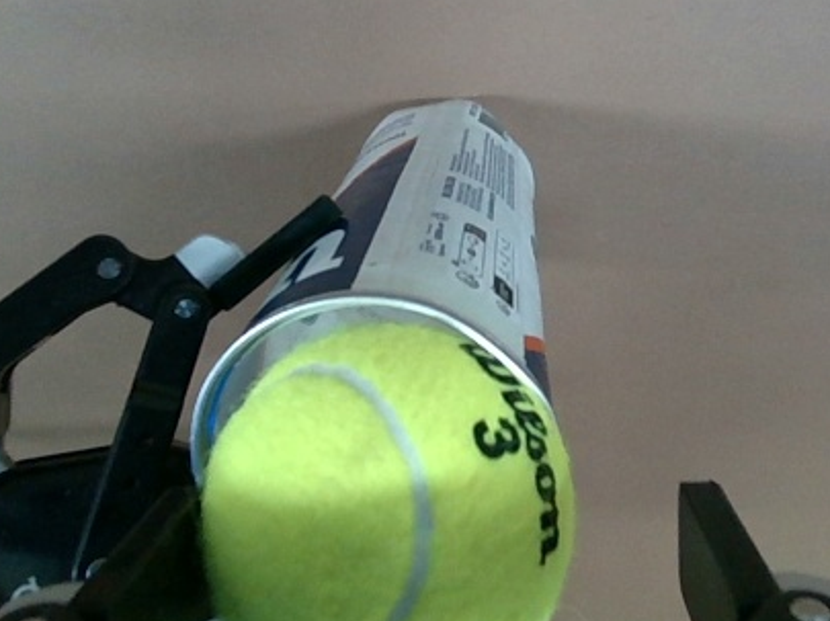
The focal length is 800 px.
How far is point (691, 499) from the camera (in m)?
0.139
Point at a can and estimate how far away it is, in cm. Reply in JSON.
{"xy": [433, 240], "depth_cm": 18.3}
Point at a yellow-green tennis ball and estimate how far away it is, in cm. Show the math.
Location: (392, 501)
Endpoints: (203, 510), (572, 510)
Size in pixels = 572 - 203 = 369 px
True size ≈ 6.5 cm
Depth = focal length × true size / size in pixels = 800 × 6.5 / 369 = 14.1 cm
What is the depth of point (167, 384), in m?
0.189
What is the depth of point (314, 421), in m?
0.133
